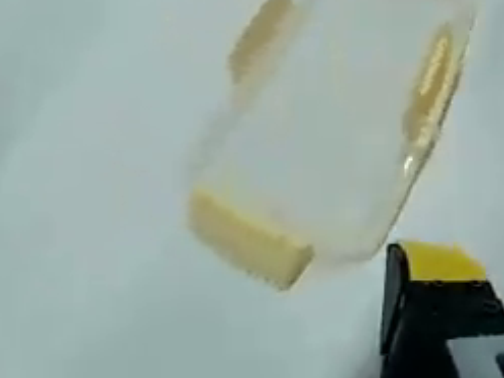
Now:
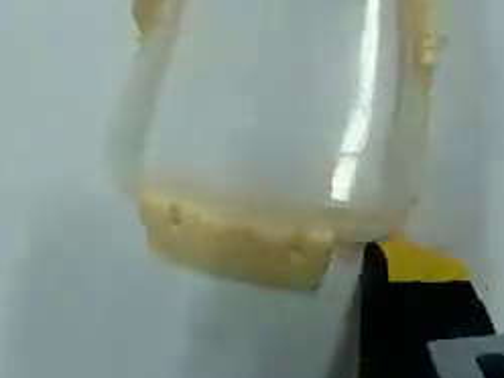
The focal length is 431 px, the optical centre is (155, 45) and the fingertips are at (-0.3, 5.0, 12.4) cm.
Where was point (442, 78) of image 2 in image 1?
[433, 163]
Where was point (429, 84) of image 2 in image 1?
[422, 163]
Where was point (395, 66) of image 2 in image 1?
[400, 144]
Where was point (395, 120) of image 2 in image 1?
[390, 185]
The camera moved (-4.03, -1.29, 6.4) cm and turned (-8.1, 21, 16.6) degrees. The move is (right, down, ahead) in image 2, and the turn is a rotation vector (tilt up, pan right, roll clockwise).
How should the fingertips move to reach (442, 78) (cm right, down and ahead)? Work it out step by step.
In image 1: (433, 163)
Lens distortion: large, but it mostly cancels out here
Without the rotation = (433, 163) rotated by (8.1, -21, -16.6) degrees = (254, 38)
Shift in x = 254 - 442 = -188 px
Pixels from centre = 254 - 155 = 99 px
Depth = (focal length · move right - pixels from centre · move ahead) / shift = (431 · (-4.03) - 99 · 6.4) / (-188) = (-1736.93 - 633.6) / (-188) = -2370.53 / (-188) = 12.6 cm
Right of the camera ≈ 10.1 cm
Down from the camera ≈ 1.2 cm
Offset = (right, down, depth) - fingertips = (10.1, 1.2, 12.6) - (-0.3, 5.0, 12.4) = (10.4, -3.8, 0.2) cm
Between the fingers? no
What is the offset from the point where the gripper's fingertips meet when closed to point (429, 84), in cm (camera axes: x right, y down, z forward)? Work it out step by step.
In image 1: (422, 163)
Lens distortion: large, but it mostly cancels out here
Without the rotation = (422, 163) rotated by (8.1, -21, -16.6) degrees = (246, 41)
Shift in x = 246 - 429 = -183 px
Pixels from centre = 246 - 155 = 91 px
Depth = (focal length · move right - pixels from centre · move ahead) / shift = (431 · (-4.03) - 91 · 6.4) / (-183) = (-1736.93 - 582.4) / (-183) = -2319.33 / (-183) = 12.7 cm
Right of the camera ≈ 9.6 cm
Down from the camera ≈ 1.4 cm
Offset = (right, down, depth) - fingertips = (9.6, 1.4, 12.7) - (-0.3, 5.0, 12.4) = (9.9, -3.6, 0.3) cm
Between the fingers? no
